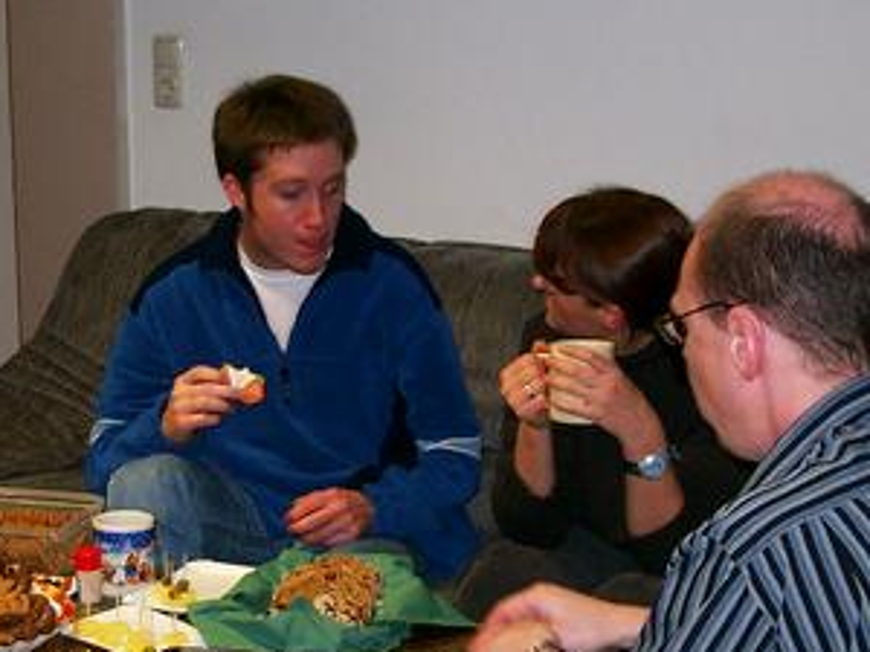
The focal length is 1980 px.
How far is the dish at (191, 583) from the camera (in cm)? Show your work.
Edge pixels: (147, 606), (249, 565)
Real size ≈ 14.1 cm
Apparent size = √((249 − 147)² + (606 − 565)²) = 110 px
Distance = focal length × real size / apparent size = 1980 × 14.1 / 110 = 253.8 cm
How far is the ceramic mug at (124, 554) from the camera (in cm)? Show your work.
Edge pixels: (121, 509), (121, 599)
Real size ≈ 11.8 cm
Apparent size = 599 − 509 = 90 px
Distance = focal length × real size / apparent size = 1980 × 11.8 / 90 = 259.6 cm
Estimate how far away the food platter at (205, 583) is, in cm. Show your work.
Edge pixels: (147, 606), (249, 565)
Real size ≈ 14.1 cm
Apparent size = √((249 − 147)² + (606 − 565)²) = 110 px
Distance = focal length × real size / apparent size = 1980 × 14.1 / 110 = 253.8 cm
